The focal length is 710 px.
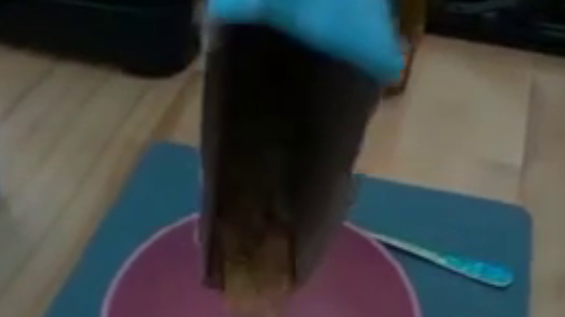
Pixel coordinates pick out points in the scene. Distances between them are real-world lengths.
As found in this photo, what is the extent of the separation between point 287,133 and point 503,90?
46.1cm

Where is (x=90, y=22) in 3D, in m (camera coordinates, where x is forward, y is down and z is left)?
(0.606, -0.111, 0.160)

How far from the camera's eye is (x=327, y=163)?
19.7 cm

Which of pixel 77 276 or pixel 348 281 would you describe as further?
pixel 77 276

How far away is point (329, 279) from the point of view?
0.38 m

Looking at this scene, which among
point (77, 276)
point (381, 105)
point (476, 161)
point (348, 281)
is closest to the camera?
point (348, 281)

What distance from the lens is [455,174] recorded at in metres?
0.53

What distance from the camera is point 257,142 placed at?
194 mm

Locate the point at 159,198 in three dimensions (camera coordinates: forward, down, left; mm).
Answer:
(498, 29, 86)

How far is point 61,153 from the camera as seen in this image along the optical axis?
54.1 cm

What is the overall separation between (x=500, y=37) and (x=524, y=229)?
24.6 cm

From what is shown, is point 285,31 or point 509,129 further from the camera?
point 509,129

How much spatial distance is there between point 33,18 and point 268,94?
19.66 inches

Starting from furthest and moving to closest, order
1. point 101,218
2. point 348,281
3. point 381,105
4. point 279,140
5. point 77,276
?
point 381,105, point 101,218, point 77,276, point 348,281, point 279,140

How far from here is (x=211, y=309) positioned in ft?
1.29

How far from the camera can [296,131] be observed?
0.19m

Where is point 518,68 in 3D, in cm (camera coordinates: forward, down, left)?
(63.5, -7.9, -21.0)

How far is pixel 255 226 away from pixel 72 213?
0.31m

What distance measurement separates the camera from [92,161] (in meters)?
0.53

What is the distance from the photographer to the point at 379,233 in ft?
1.56

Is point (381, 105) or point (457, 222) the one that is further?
point (381, 105)

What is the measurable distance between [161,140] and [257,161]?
36.6 cm

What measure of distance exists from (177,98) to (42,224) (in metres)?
0.17
